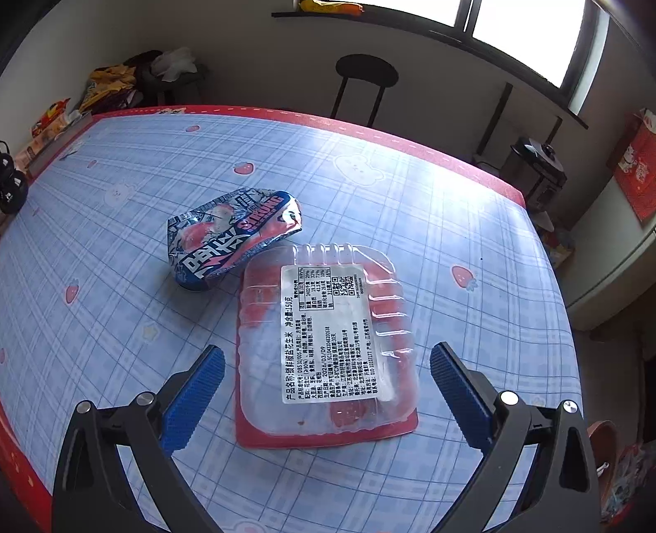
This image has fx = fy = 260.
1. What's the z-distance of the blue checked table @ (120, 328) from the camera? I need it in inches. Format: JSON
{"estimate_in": 6.3}
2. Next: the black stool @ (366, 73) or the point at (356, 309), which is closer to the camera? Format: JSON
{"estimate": "point at (356, 309)"}
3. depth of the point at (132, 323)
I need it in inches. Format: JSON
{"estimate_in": 6.5}
